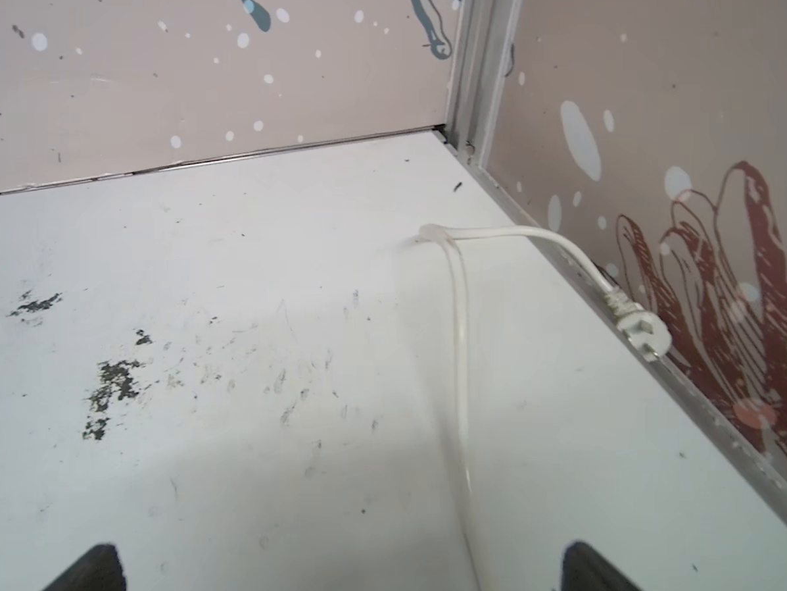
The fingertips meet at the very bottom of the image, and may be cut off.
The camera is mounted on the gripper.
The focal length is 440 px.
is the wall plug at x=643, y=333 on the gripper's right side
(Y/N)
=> Y
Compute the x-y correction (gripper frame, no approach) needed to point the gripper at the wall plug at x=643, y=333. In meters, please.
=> 0.201 m to the right and 0.055 m down
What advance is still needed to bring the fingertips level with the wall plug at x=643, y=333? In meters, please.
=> approx. 0.188 m
